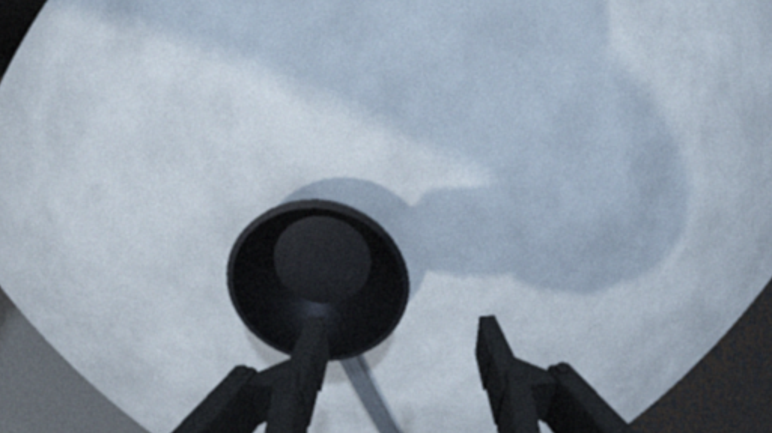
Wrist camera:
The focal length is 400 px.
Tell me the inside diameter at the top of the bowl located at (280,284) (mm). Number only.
104
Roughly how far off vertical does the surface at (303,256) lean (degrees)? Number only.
90
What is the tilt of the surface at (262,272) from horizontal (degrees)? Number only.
56
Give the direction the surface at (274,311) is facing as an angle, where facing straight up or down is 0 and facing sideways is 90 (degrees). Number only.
62
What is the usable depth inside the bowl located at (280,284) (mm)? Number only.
38
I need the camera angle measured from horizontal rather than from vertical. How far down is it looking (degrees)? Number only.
70
